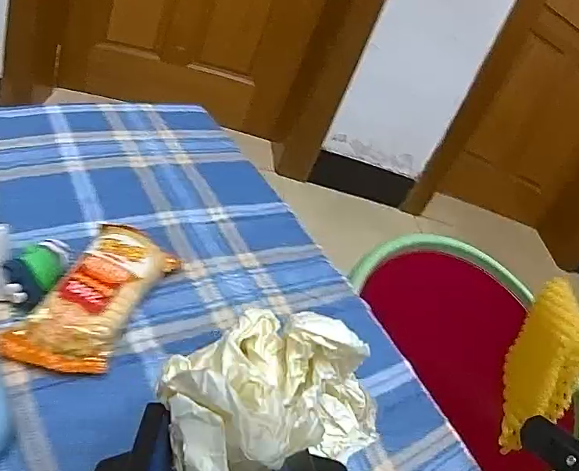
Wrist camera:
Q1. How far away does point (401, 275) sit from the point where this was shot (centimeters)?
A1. 43.0

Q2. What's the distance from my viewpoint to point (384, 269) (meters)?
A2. 0.407

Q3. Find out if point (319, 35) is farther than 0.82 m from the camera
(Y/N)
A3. Y

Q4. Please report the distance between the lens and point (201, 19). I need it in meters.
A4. 1.385

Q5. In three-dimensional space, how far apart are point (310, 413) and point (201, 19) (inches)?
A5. 58.9

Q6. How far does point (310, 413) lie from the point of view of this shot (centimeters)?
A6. 10.3

